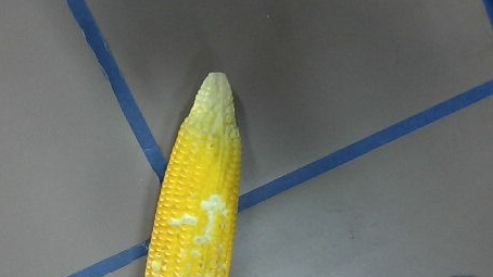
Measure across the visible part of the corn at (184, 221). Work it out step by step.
True size ≈ 4.6 cm
Opposite edges: (156, 217), (234, 228)
Size in the image = √((234 − 156)² + (228 − 217)²) = 79 px
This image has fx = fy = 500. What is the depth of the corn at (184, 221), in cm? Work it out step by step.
Distance from the camera = focal length × true size ÷ size in the image = 500 × 4.6 ÷ 79 = 29.1 cm
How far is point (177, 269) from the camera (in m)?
0.285
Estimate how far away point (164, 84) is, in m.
0.314
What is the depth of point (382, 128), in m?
0.332
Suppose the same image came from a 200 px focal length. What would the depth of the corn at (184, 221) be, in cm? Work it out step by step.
Distance from the camera = focal length × true size ÷ size in the image = 200 × 4.6 ÷ 79 = 11.6 cm
